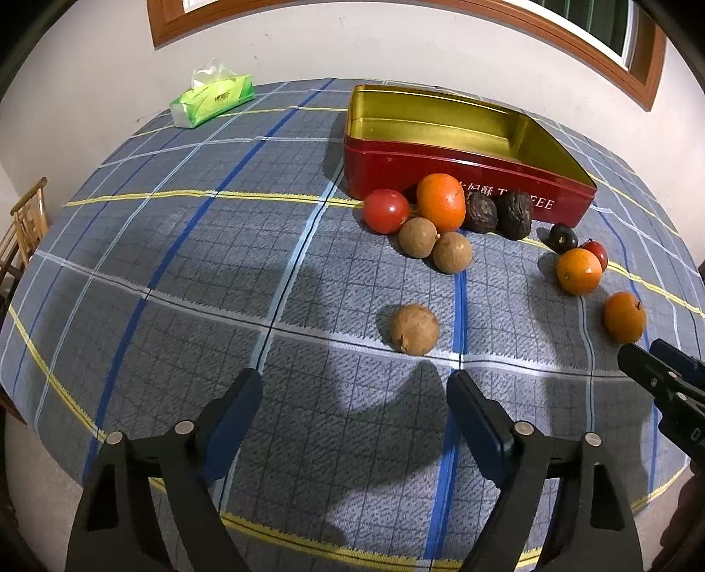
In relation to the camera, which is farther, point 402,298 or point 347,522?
point 402,298

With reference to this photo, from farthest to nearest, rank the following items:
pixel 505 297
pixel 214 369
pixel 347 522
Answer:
pixel 505 297, pixel 214 369, pixel 347 522

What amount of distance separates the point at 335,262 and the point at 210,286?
8.3 centimetres

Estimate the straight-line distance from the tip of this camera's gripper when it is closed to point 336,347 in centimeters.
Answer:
1.5

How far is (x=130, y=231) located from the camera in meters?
0.193

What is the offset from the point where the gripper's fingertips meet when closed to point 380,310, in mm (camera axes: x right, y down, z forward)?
(15, -28, 19)

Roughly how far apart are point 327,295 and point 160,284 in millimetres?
125

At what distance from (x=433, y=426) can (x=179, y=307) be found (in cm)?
16.5

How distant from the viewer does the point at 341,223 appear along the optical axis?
0.610 feet

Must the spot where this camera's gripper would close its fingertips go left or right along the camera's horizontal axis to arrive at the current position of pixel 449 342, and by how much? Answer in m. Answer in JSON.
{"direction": "right", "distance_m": 0.052}

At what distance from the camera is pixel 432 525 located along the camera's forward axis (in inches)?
3.51

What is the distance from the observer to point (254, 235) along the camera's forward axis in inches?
7.14

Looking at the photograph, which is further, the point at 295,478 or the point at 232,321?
the point at 232,321

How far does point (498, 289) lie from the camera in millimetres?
157

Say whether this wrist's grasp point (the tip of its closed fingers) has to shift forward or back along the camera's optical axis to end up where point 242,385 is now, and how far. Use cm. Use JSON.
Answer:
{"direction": "back", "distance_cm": 4.0}

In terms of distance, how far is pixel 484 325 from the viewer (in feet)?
0.472

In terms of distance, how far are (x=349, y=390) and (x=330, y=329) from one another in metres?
0.035

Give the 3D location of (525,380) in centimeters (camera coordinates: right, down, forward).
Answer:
(9.7, 4.7, 12.6)

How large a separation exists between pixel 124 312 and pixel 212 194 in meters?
0.130

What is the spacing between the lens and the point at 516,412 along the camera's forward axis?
11.7 centimetres

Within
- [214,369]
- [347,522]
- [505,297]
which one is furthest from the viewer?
[505,297]

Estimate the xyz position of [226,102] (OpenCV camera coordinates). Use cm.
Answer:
(-21.6, -33.2, 33.1)

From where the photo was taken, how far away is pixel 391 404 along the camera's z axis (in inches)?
4.84

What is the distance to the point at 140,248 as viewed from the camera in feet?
0.587

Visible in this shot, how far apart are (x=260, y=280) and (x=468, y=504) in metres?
0.171

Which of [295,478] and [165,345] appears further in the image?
[165,345]

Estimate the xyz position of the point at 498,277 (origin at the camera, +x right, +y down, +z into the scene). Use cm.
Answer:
(9.6, -1.3, 16.2)
